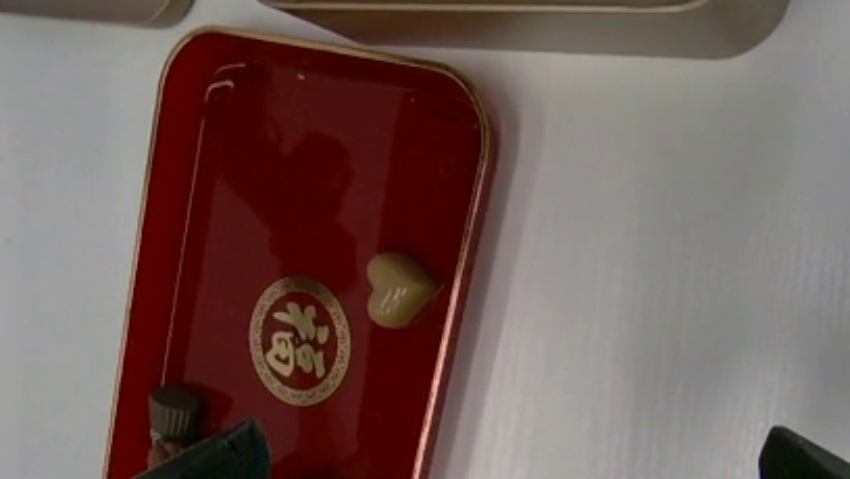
**Question:** In the camera image, does the tan heart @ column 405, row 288 fail to be on the gripper's left?
**Answer:** no

**Question:** Would nudging the gold emblem a little to the left in the camera's view make the gap between the gold emblem and the gripper larger or smaller?
**Answer:** larger

